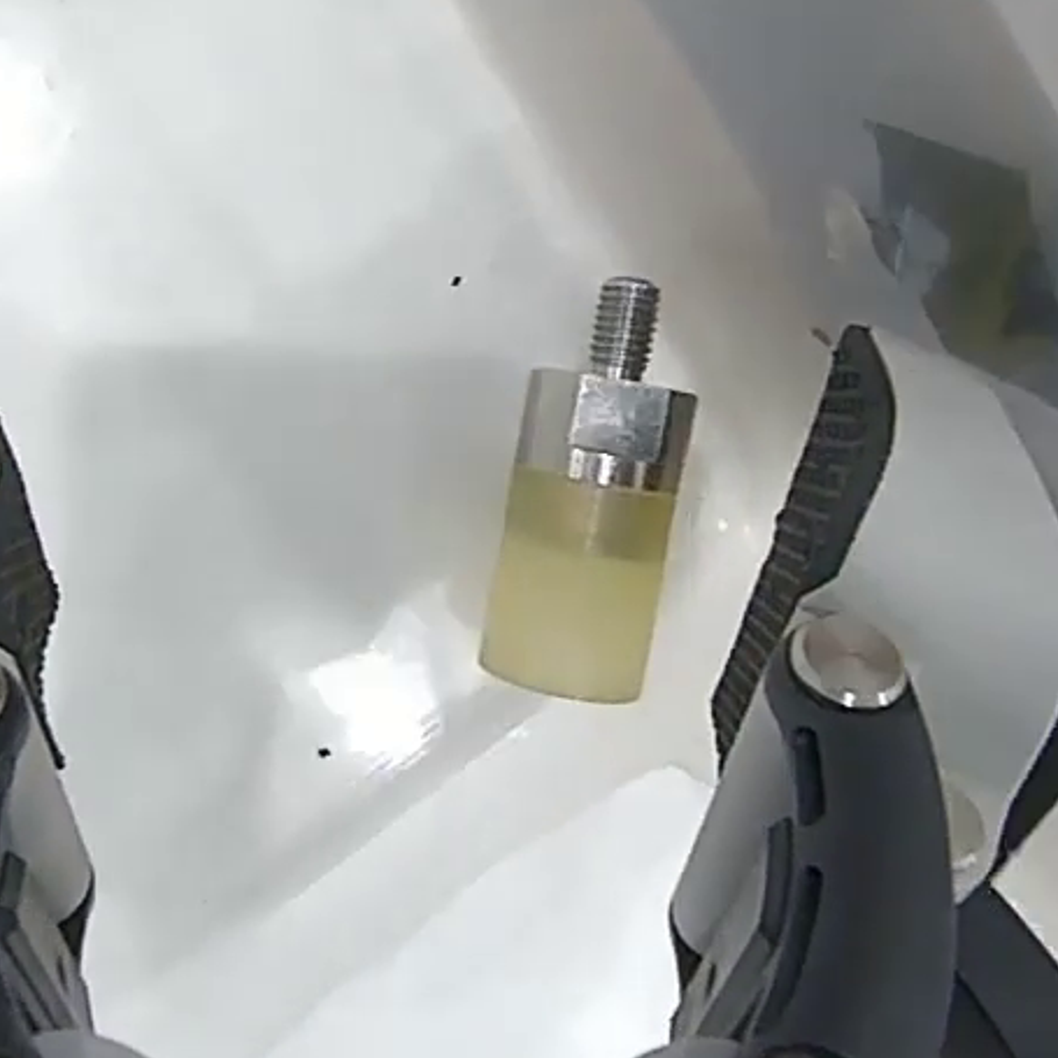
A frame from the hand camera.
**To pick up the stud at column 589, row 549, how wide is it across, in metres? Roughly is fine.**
0.02

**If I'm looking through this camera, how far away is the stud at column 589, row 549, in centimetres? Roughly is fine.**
16

